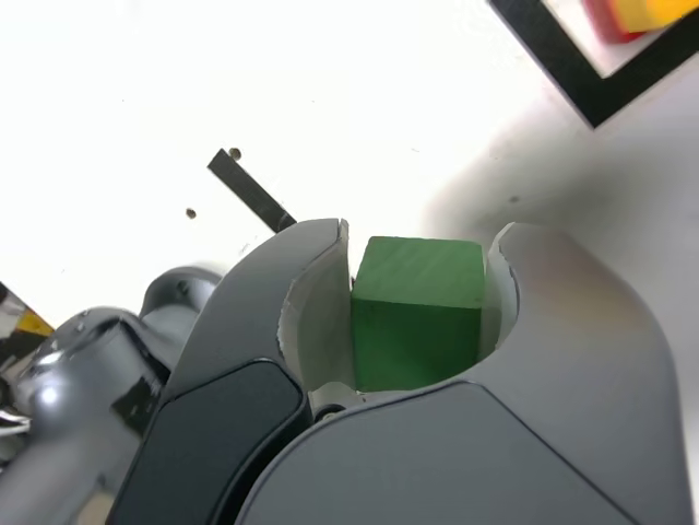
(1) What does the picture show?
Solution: A close-up of a grey robot gripper grasping a green block over a white surface with black markings.
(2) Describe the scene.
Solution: A grey robot gripper holds a green block between its two fingers above a white surface. The surface has black strips and a few small dark holes, and part of a red and yellow object shows in the top right corner. Another grey, shiny mechanical part is visible at the lower left.
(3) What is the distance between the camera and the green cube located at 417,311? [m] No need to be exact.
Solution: 0.12 m
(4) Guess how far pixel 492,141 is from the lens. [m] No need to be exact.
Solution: 0.24 m
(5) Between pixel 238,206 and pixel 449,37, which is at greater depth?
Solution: pixel 238,206
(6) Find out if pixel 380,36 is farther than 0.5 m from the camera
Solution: no
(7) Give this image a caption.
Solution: Robot gripper holding a green block
